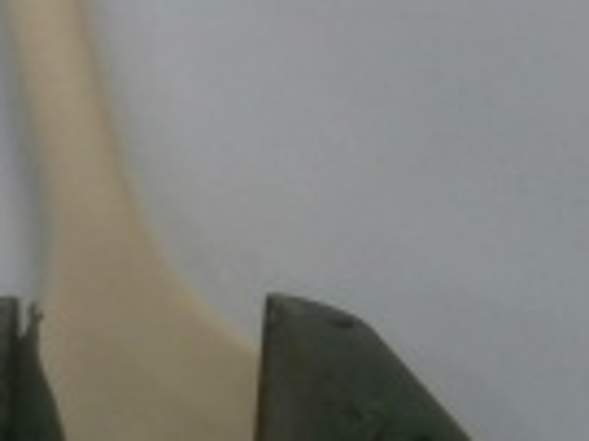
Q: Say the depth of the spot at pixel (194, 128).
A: 17 cm
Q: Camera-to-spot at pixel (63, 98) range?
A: 15 cm
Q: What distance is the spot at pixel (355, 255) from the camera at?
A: 17 cm
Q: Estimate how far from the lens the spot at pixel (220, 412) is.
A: 14 cm
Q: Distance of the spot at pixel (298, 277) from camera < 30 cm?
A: yes
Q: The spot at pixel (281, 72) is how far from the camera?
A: 17 cm
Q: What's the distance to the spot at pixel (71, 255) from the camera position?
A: 15 cm
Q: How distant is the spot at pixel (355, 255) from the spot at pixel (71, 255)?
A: 5 cm
